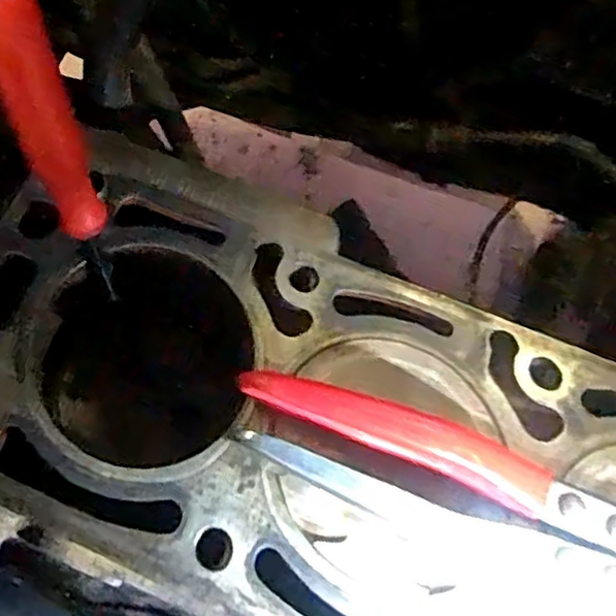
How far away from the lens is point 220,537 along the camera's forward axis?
233 mm

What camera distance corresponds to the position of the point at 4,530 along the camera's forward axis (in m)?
0.257

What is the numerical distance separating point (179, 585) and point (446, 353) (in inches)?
4.92

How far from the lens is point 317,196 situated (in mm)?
1001

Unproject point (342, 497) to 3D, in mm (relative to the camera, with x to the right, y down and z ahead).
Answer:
(8, 60, 245)

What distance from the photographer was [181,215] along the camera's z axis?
26.9 centimetres

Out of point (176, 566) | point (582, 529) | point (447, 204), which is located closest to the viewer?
point (176, 566)

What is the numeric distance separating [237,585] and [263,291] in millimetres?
99

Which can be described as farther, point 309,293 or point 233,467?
point 309,293

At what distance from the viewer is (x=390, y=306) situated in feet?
0.898

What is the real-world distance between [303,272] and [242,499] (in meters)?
0.086

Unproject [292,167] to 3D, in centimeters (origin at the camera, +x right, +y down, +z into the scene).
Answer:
(-2.5, -21.9, 100.9)

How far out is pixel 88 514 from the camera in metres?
0.226

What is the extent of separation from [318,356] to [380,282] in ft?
0.132

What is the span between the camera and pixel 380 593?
0.241m

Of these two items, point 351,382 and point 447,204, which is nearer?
point 351,382

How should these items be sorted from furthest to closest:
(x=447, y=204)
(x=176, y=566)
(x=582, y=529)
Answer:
(x=447, y=204), (x=582, y=529), (x=176, y=566)

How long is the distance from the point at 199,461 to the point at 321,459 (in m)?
0.042

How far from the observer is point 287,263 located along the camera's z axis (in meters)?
0.270

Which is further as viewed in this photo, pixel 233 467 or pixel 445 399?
pixel 445 399

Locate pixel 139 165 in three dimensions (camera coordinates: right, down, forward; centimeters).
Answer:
(-7.2, -6.1, 26.9)

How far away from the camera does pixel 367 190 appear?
991 mm

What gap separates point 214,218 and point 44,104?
99mm
